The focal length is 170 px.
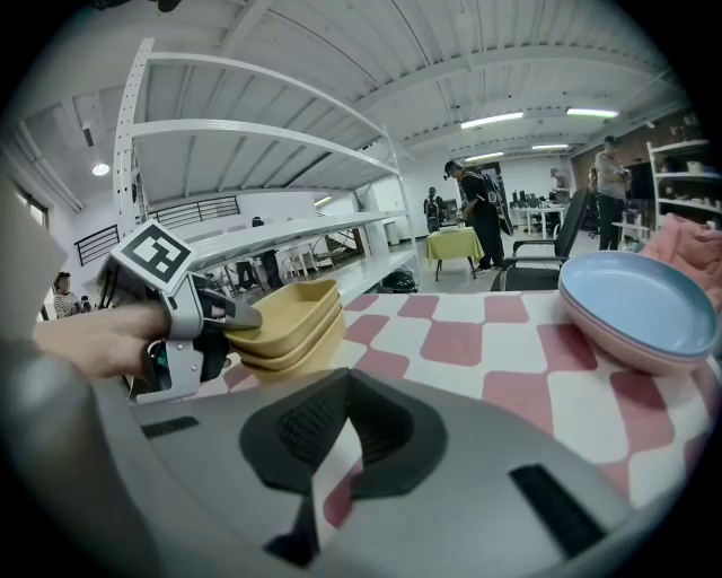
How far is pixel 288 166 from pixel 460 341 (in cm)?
119.4

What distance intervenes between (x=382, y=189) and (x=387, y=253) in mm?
3391

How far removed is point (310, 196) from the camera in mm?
3522

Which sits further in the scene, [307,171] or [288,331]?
[307,171]

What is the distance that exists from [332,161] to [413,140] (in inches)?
146.33

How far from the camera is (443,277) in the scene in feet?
7.693

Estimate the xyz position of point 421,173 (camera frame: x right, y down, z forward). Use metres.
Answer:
(1.893, -3.154, 3.957)

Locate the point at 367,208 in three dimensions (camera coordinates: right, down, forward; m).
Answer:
(0.177, -0.950, 1.904)

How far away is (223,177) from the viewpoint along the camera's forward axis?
2.296ft

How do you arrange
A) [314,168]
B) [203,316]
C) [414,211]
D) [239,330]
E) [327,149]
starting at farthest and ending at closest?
[414,211], [314,168], [327,149], [239,330], [203,316]

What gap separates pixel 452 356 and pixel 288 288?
0.914ft

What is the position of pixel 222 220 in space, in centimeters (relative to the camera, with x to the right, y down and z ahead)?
(-422.0, -221.3, 456.2)

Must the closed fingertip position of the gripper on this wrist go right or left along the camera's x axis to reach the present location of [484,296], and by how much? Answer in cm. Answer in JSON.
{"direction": "right", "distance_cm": 24.4}

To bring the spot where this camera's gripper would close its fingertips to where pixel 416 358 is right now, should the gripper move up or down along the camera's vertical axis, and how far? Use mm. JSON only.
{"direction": "down", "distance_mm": 31}

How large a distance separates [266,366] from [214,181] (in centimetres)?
108.2

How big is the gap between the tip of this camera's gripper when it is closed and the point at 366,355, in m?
0.124

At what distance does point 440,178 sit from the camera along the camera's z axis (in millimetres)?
3835

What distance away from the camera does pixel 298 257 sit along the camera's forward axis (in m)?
4.054

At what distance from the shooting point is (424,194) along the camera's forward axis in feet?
13.471

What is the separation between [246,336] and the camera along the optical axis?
202 millimetres

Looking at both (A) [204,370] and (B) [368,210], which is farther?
(B) [368,210]

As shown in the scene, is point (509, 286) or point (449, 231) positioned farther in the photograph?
point (449, 231)

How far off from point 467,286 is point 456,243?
0.571 metres

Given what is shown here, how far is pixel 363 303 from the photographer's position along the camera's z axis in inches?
15.31

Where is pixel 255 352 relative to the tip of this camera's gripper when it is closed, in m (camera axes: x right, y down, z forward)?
(-0.097, 0.016, 0.056)

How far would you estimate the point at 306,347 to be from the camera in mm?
183

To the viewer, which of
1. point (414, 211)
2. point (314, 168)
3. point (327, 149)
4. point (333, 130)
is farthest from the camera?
point (414, 211)
